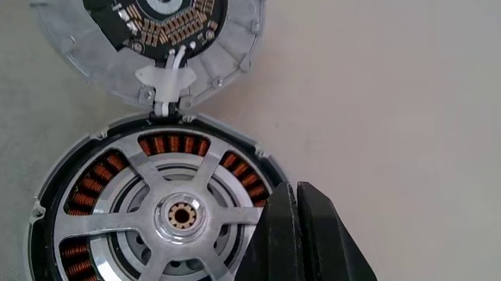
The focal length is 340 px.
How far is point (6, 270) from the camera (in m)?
0.125
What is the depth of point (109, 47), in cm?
12.8
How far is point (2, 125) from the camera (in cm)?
14.2
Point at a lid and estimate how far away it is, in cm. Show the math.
Location: (132, 9)
Opposite edges: (40, 23), (263, 23)
Size in pixels = 263 - 40 = 223 px
True size ~ 8.0 cm
Distance = focal length * true size / size in pixels = 340 * 8.0 / 223 = 12.2 cm
